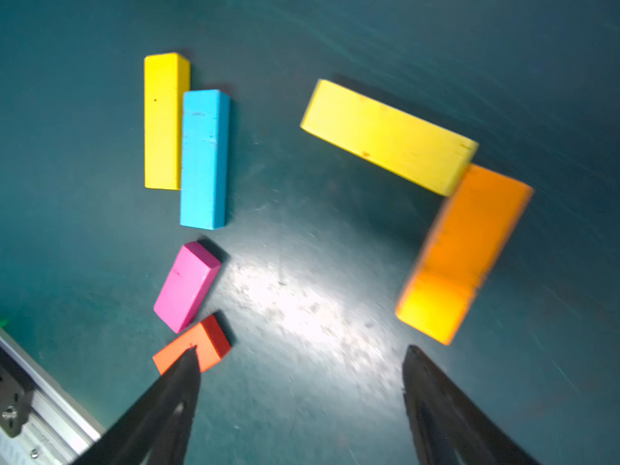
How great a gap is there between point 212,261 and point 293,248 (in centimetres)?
6.3

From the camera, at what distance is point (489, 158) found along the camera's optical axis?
146 millimetres

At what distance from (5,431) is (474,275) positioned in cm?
47.6

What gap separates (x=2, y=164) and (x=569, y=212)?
1.578 ft

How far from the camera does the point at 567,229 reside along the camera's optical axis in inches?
5.56

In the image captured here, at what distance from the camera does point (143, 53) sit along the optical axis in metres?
0.20

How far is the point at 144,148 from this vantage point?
18.9cm

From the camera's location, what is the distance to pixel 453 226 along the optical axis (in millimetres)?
143

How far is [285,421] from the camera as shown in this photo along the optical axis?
0.635 feet

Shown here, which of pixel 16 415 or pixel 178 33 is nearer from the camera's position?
pixel 178 33

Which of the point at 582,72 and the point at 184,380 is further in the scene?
the point at 582,72

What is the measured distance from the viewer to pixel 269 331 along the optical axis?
19.0 cm

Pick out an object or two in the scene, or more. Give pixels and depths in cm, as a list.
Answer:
- orange bar (462, 254): 14.3 cm

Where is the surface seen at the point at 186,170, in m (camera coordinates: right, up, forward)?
(-0.089, 0.042, 0.180)

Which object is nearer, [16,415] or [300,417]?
[300,417]

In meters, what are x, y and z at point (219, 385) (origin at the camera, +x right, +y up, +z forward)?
(-0.073, -0.113, 0.207)

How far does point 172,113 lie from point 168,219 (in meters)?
0.08

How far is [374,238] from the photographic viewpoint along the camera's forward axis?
16.5 centimetres
